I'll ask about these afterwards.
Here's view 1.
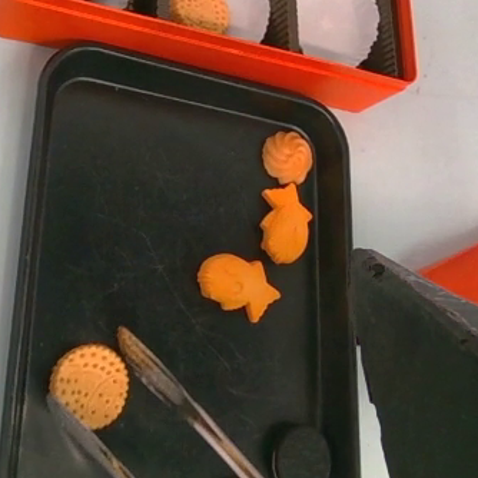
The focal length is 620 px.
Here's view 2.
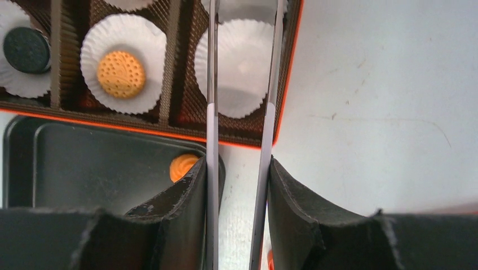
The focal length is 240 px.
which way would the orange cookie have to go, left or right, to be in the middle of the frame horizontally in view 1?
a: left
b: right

b

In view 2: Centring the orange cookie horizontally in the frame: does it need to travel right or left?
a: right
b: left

a

